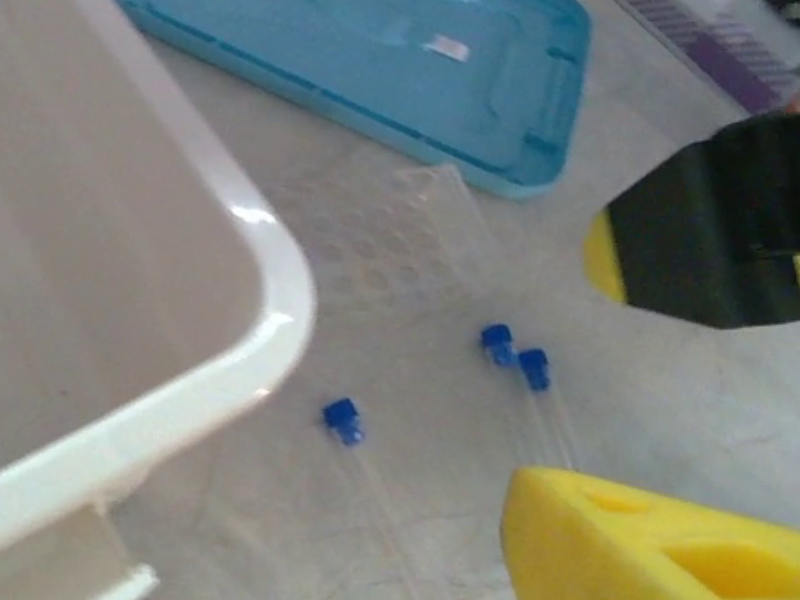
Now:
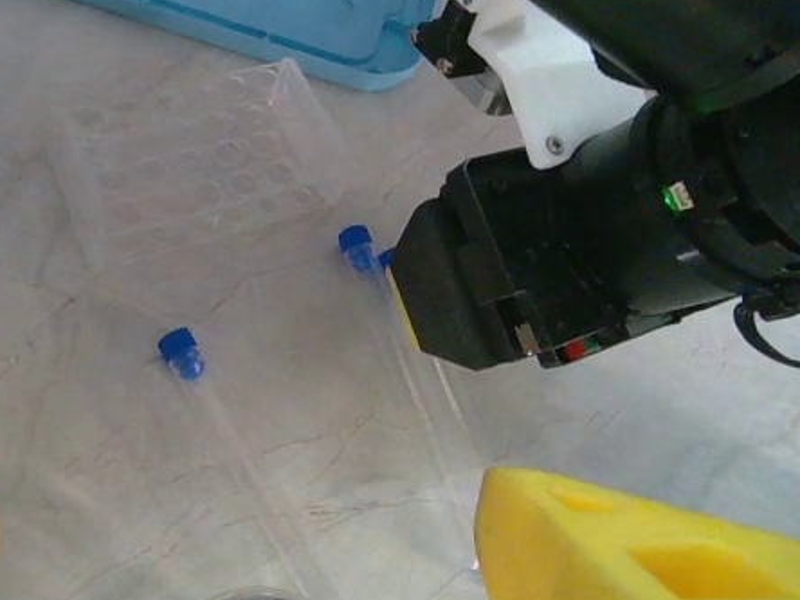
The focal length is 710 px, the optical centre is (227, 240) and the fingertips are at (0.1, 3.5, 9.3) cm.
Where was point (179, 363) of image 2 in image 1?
[341, 430]
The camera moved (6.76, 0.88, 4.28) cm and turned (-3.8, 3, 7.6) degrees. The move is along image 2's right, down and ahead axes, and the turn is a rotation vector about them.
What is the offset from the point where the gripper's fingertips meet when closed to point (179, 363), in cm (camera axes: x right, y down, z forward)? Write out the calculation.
In image 1: (341, 430)
Lens distortion: small
Without the rotation = (341, 430) rotated by (3.8, -3, -7.6) degrees = (322, 365)
Disparity in x = 322 - 179 = 143 px
Pixels from centre = 322 - 227 = 95 px
Depth = (focal length * move right - pixels from centre * move ahead) / disparity = (710 * 6.76 - 95 * 4.28) / 143 = (4799.6 - 406.6) / 143 = 4393 / 143 = 30.7 cm
Right of the camera = (x - centre x) * depth / focal length = (179 - 227) * 30.7 / 710 = -2.1 cm
Down from the camera = (y - centre y) * depth / focal length = (363 - 240) * 30.7 / 710 = 5.3 cm
Offset = (right, down, depth) - fingertips = (-2.1, 5.3, 30.7) - (0.1, 3.5, 9.3) = (-2.2, 1.8, 21.4) cm
Between the fingers? no
